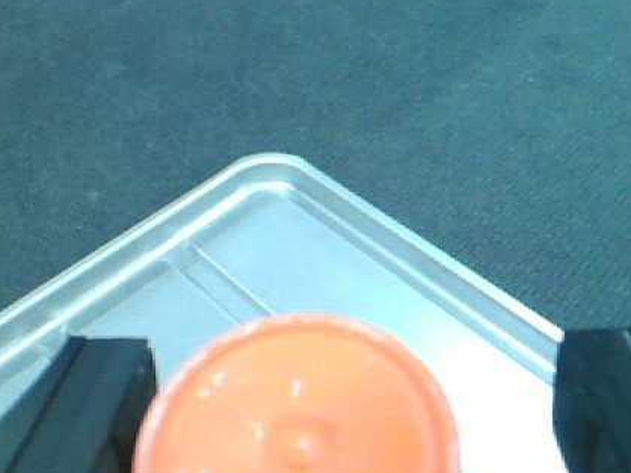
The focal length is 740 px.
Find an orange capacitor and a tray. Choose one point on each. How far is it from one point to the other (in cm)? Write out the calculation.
Orange capacitor: pixel (296, 445), depth ≈ 9.2 cm
Tray: pixel (269, 239), depth ≈ 23.9 cm
Offset across the image ≈ 2.3 cm
Depth offset = 23.9 - 9.2 = 14.7 cm
Distance = √(offset across the image² + depth offset²) = √(2.3² + 14.7²) = 14.9 cm
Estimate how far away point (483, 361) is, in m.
0.203
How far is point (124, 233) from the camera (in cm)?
23.5
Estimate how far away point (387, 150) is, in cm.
27.0
